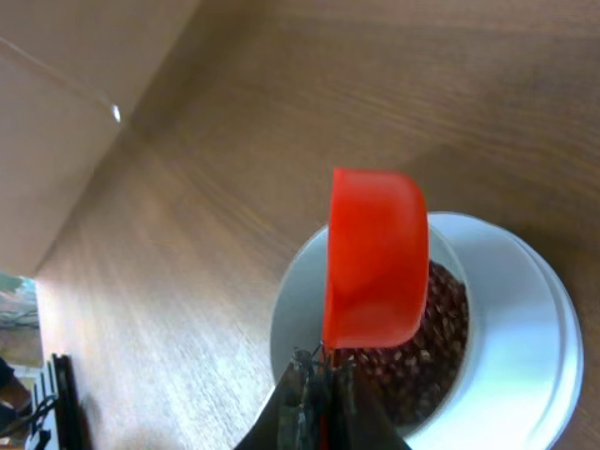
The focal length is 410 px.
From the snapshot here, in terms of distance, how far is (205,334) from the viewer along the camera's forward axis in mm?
421

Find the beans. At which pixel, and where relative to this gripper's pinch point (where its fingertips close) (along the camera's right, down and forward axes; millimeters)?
(436,336), offset (65, 24, 114)

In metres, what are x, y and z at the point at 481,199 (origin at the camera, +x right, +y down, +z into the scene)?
(0.126, -0.018, 0.272)

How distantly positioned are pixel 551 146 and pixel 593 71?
58 millimetres

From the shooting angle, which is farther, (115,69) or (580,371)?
(115,69)

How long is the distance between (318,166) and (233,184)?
136mm

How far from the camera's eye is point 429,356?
20.7 cm

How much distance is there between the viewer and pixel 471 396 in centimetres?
19.3

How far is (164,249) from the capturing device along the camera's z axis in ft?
1.807

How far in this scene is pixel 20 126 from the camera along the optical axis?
791mm

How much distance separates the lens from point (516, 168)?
263 mm

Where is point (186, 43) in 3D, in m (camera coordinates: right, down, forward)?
(-0.223, -0.362, 0.821)

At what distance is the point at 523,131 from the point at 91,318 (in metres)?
0.615

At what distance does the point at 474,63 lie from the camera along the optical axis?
1.053ft

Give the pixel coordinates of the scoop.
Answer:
[374, 255]

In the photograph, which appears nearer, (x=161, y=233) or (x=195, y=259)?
(x=195, y=259)

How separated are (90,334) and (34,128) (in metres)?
0.443

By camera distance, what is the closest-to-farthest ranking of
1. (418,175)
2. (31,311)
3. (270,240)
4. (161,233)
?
(418,175)
(270,240)
(161,233)
(31,311)

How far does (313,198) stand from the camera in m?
0.389
